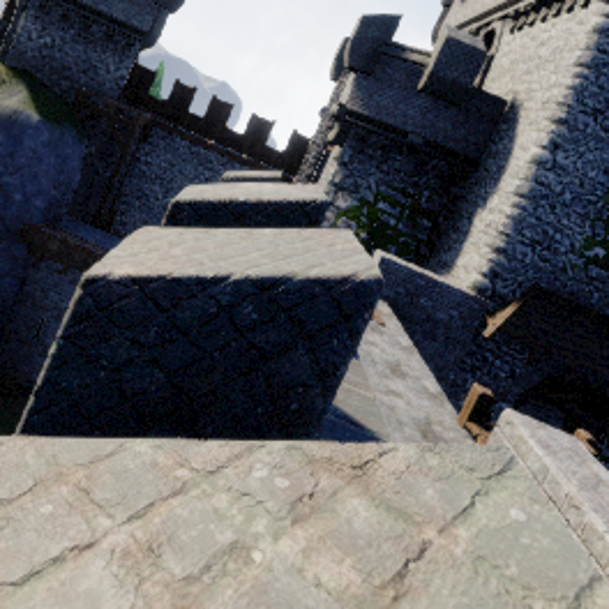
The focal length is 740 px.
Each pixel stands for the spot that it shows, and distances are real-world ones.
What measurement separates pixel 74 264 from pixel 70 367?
2485 centimetres

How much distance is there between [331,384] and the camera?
3375 millimetres

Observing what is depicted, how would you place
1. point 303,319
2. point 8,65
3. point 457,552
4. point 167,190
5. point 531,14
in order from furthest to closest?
point 167,190, point 8,65, point 531,14, point 303,319, point 457,552

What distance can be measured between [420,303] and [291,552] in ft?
61.0

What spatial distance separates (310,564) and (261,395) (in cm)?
217

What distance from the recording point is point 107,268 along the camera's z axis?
327 cm

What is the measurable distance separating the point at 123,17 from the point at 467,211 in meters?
16.7

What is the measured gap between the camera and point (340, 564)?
1.22m

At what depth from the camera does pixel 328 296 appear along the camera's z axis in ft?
10.7

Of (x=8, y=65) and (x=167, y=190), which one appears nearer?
(x=8, y=65)

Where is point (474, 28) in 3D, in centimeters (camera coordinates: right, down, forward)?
(698, -1153, 2977)

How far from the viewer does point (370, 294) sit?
3.28 meters

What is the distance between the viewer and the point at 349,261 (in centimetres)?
352

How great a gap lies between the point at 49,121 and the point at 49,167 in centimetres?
185

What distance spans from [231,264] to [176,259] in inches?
11.4

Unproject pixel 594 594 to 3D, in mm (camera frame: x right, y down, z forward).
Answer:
(405, 397, 1181)

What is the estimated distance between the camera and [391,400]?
1151 cm

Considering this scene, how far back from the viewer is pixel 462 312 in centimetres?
1972

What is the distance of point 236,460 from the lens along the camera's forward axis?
60.4 inches

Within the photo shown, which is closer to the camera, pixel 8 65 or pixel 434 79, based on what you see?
pixel 434 79

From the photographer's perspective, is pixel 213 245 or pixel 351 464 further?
pixel 213 245

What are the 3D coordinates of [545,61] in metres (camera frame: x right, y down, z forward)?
(6.85, -7.07, 20.89)

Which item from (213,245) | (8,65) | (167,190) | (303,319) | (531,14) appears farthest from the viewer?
(167,190)
